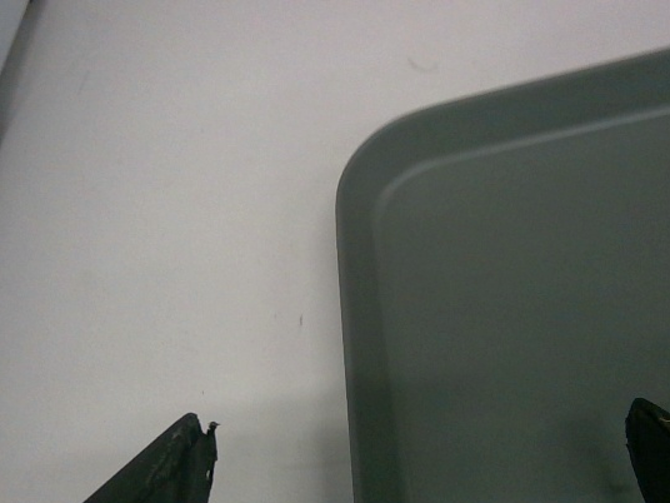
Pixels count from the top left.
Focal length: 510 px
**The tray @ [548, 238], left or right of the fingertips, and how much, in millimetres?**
Right: 46 mm.

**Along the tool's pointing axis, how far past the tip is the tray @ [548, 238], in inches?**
Approx. 2.5 in.

